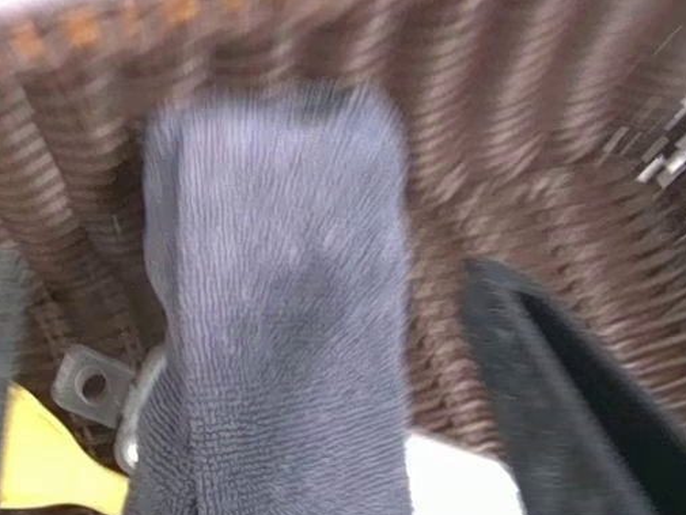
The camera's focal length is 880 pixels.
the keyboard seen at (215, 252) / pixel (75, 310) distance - No keyboard in view
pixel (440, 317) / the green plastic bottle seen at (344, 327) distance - No green plastic bottle in this image
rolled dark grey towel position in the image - (275, 386)
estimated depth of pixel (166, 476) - 8.1 in
